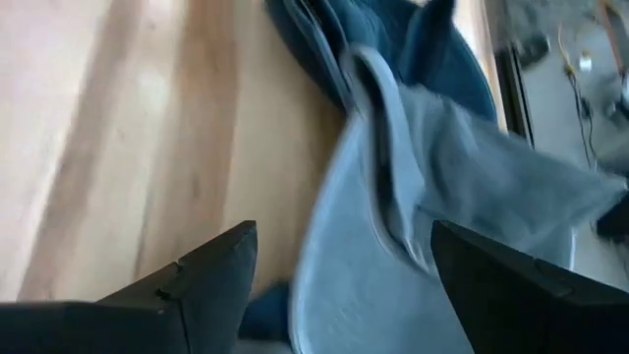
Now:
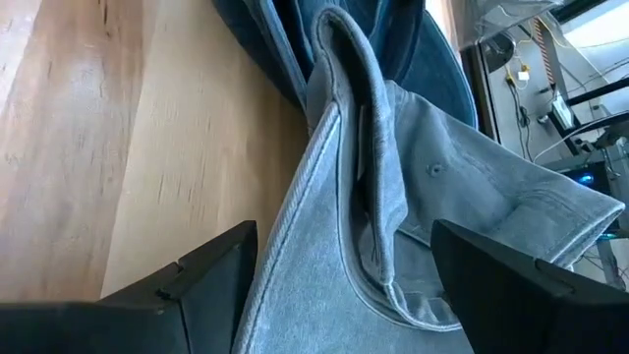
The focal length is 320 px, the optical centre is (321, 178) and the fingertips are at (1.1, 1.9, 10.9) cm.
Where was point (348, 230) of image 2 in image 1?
[375, 204]
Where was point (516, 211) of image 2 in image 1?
[527, 191]
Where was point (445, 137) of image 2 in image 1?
[469, 133]
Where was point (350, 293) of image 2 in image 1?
[377, 246]
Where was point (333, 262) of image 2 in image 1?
[364, 224]
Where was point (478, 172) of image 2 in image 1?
[494, 162]
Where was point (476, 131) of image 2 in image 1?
[500, 128]
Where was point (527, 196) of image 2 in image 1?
[537, 180]
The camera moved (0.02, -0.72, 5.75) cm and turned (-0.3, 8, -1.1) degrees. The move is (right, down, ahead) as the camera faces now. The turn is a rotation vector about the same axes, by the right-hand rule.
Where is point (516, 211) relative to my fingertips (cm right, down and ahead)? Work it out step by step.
In image 1: (527, 191)
Lens distortion: small
Corrected for the turn = (527, 191) rotated by (0.3, -8, 1.1) degrees = (468, 192)
Shift in x = 468 − 516 = -48 px
Pixels from centre = 468 − 321 = 147 px
Depth = (focal length × move right − pixels from centre × move ahead) / shift = (320 × 0.02 − 147 × 5.75) / (-48) = (6.4 − 845.25) / (-48) = -838.85 / (-48) = 17.5 cm
Right of the camera = (x − centre x) × depth / focal length = (516 − 321) × 17.5 / 320 = 10.7 cm
Down from the camera = (y − centre y) × depth / focal length = (211 − 178) × 17.5 / 320 = 1.8 cm
From the fingertips = (right, down, depth) − fingertips = (10.7, 1.8, 17.5) − (1.1, 1.9, 10.9) = (9.6, -0.1, 6.6) cm
Between the fingers? no
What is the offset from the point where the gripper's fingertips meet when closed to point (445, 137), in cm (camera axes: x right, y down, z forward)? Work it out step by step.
In image 1: (469, 133)
Lens distortion: small
Corrected for the turn = (469, 133) rotated by (0.3, -8, 1.1) degrees = (419, 136)
Shift in x = 419 − 445 = -26 px
Pixels from centre = 419 − 321 = 98 px
Depth = (focal length × move right − pixels from centre × move ahead) / shift = (320 × 0.02 − 98 × 5.75) / (-26) = (6.4 − 563.5) / (-26) = -557.1 / (-26) = 21.4 cm
Right of the camera = (x − centre x) × depth / focal length = (445 − 321) × 21.4 / 320 = 8.3 cm
Down from the camera = (y − centre y) × depth / focal length = (137 − 178) × 21.4 / 320 = -2.7 cm
From the fingertips = (right, down, depth) − fingertips = (8.3, -2.7, 21.4) − (1.1, 1.9, 10.9) = (7.2, -4.6, 10.5) cm
Between the fingers? no
